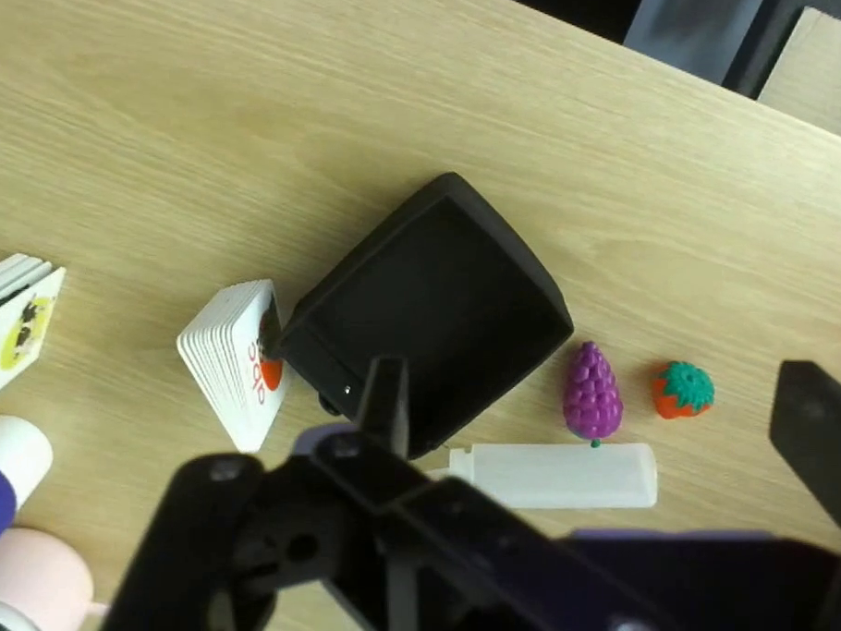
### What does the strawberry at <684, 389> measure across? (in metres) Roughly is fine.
~0.05 metres

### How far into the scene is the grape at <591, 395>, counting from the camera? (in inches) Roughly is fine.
~20 inches

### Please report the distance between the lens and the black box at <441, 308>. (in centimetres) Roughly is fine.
~52 centimetres

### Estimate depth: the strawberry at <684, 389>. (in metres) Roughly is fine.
~0.51 metres

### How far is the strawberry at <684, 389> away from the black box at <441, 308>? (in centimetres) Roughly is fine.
~19 centimetres

